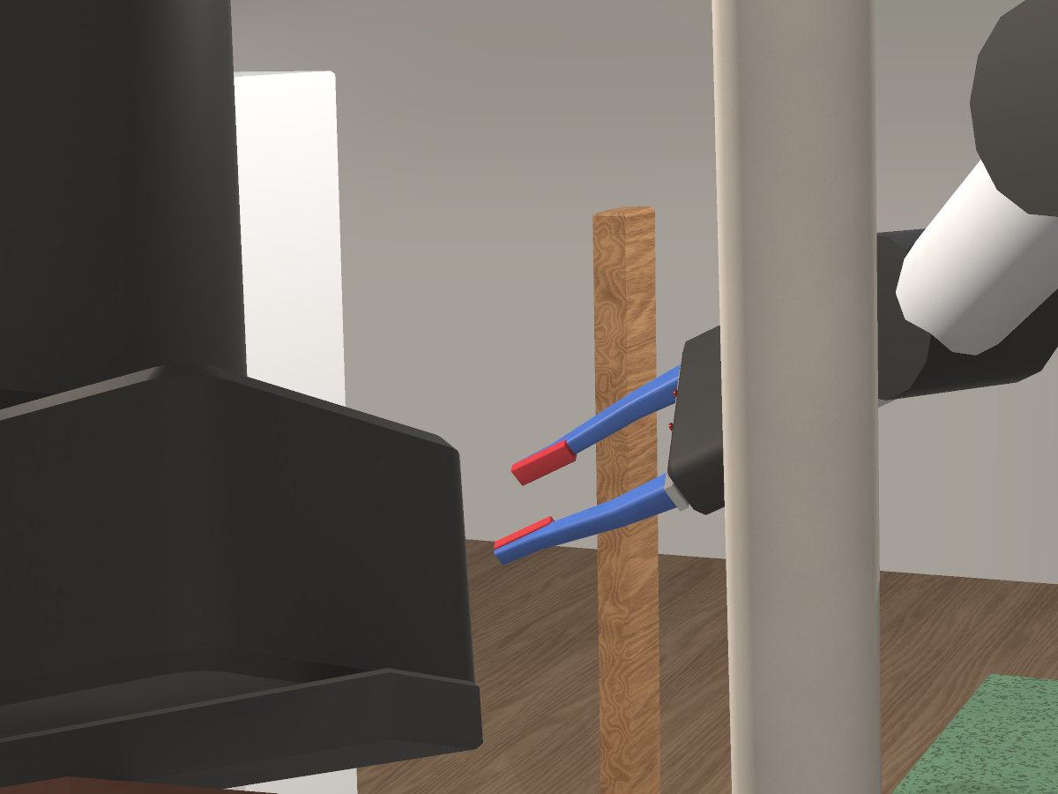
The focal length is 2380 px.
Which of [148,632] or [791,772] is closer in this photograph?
[148,632]

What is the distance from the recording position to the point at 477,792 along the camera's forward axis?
4106 millimetres

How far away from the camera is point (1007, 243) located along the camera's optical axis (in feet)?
3.541

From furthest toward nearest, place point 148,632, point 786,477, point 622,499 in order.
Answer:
point 622,499 > point 786,477 > point 148,632

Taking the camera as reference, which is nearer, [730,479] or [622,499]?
[730,479]

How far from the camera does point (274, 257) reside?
9.177ft

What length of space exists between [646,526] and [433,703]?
3.227m

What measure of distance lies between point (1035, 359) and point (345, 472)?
1.115 metres

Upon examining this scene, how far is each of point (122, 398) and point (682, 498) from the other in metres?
1.113

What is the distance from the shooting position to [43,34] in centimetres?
22.7

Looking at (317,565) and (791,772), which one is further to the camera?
(791,772)

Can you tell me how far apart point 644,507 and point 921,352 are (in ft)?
0.594

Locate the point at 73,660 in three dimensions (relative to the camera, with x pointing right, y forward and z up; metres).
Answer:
(-0.038, 0.198, -0.022)

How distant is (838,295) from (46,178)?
1.330 ft

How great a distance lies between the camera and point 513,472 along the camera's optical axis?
1.434m

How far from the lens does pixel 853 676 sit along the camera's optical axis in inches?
25.00

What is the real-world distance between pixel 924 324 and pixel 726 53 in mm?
648

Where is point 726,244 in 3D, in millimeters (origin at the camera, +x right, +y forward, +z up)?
(51, 617, 39)

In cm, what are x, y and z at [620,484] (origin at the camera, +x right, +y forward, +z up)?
(12.9, 334.9, -12.4)

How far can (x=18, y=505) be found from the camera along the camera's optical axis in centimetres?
20.5

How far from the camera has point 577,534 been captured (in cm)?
134.3

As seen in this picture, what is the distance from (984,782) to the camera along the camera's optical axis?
1.281m

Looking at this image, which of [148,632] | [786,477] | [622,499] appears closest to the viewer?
[148,632]
